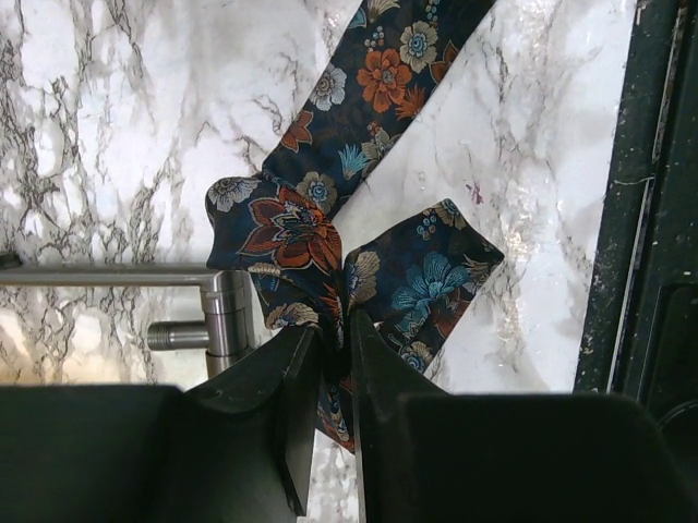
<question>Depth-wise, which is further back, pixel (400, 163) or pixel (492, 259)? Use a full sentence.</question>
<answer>In terms of distance to the camera, between pixel (400, 163) and pixel (492, 259) the larger belongs to pixel (400, 163).</answer>
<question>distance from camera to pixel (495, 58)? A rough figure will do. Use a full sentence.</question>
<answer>Along the camera's viewing axis, pixel (495, 58) is 25 cm out.</answer>
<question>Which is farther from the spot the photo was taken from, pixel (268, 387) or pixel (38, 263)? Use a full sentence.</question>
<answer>Comparing pixel (268, 387) with pixel (38, 263), the object at greater depth is pixel (38, 263).</answer>
